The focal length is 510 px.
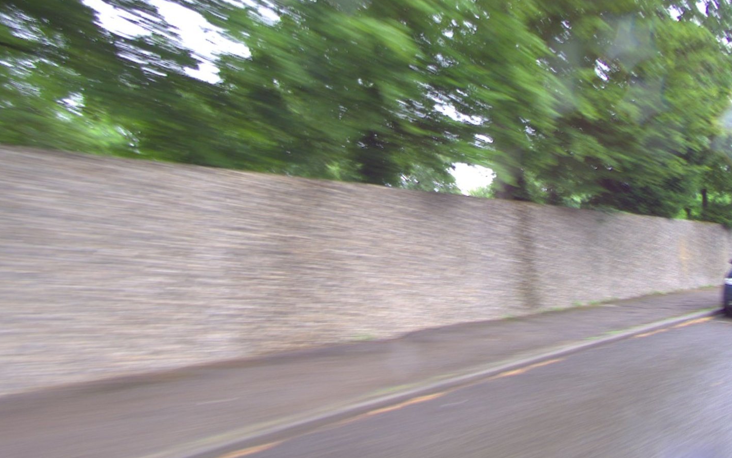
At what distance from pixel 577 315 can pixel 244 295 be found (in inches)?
261

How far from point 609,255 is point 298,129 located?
8.33 meters

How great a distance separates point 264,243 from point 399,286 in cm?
238

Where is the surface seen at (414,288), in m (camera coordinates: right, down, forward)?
(0.76, 0.91, 8.05)

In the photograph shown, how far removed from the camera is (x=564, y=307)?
1076 centimetres

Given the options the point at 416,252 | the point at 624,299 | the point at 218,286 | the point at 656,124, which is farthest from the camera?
the point at 624,299

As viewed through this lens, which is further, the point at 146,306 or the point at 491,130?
the point at 491,130

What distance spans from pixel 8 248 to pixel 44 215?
1.34 ft

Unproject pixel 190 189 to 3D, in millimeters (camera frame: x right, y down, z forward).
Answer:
(-2009, -438, 5820)

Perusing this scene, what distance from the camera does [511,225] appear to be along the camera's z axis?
9.93 m

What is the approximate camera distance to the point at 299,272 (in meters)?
6.70

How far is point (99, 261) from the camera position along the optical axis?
202 inches

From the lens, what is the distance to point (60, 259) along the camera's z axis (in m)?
4.89

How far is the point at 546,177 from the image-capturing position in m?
10.7

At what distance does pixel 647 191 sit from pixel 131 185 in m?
14.2

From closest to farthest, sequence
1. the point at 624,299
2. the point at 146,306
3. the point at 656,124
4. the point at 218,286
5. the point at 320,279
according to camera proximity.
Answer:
the point at 146,306, the point at 218,286, the point at 320,279, the point at 656,124, the point at 624,299

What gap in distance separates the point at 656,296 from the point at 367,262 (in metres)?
9.63

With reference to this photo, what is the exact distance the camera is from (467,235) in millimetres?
8983

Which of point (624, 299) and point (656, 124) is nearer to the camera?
point (656, 124)

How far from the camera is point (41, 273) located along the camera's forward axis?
188 inches

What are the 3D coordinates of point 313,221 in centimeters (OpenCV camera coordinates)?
(-72, -10, 688)

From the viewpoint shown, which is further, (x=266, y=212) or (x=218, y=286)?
(x=266, y=212)

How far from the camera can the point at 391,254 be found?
7.80 m
